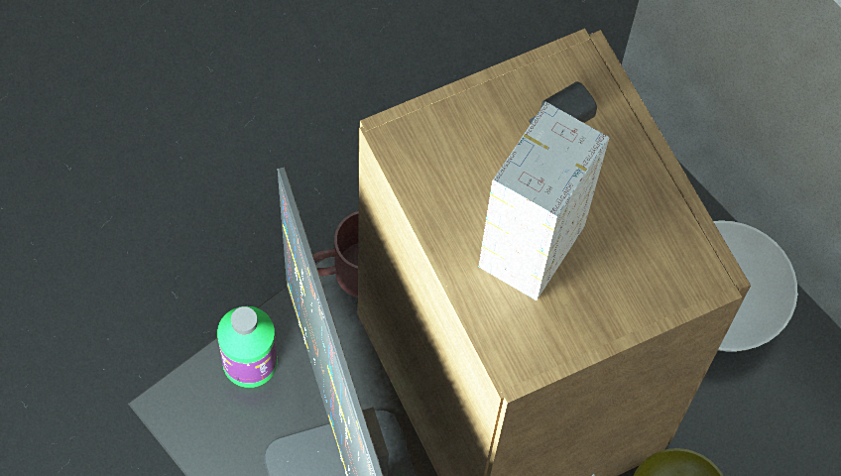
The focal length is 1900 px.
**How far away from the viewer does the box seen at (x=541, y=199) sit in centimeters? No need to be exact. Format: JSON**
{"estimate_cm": 164}

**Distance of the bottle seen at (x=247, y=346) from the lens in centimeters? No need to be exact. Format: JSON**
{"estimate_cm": 220}

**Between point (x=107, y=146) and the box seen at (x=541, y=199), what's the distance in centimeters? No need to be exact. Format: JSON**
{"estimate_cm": 190}

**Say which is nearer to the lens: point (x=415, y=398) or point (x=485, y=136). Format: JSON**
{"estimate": "point (x=485, y=136)"}

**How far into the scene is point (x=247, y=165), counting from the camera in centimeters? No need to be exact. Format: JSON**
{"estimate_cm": 341}

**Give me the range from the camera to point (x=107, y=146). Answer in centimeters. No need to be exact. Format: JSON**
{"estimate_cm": 342}

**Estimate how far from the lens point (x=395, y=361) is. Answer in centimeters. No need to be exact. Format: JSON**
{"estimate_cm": 223}

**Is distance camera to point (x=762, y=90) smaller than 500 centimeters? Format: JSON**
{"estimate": true}

